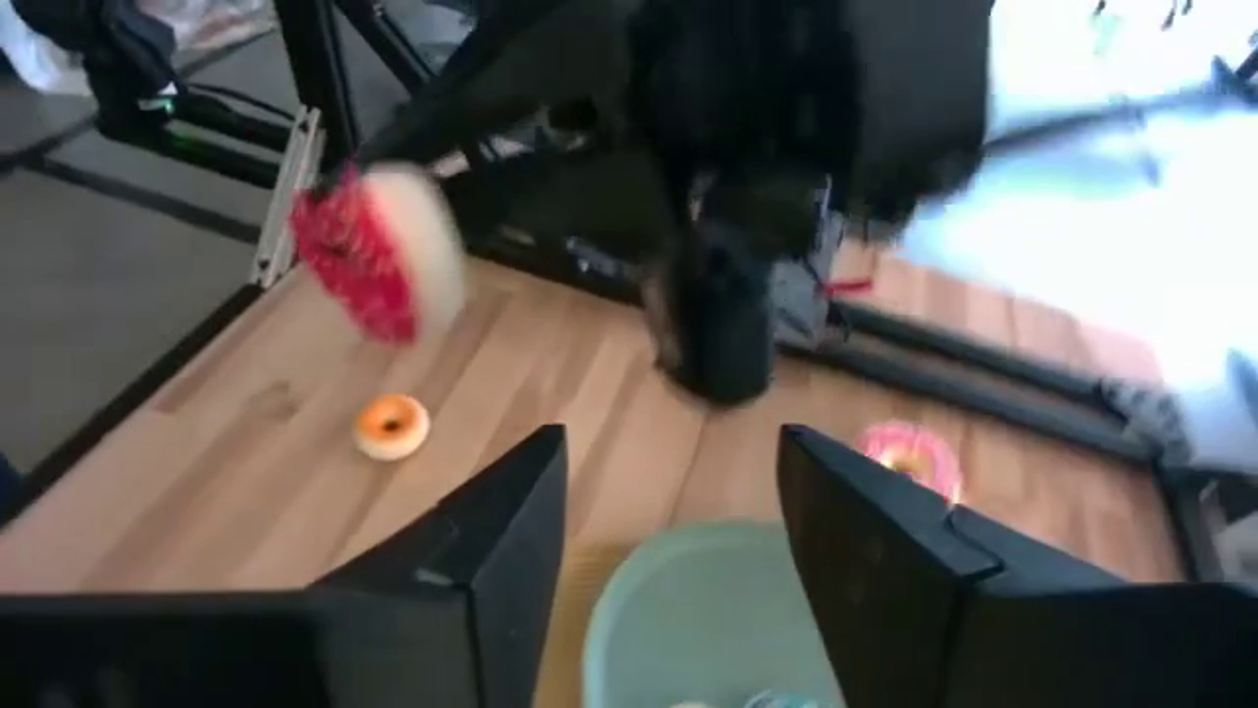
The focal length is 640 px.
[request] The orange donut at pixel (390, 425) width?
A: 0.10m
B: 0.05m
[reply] B
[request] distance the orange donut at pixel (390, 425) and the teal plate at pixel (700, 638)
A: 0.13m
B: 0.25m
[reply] B
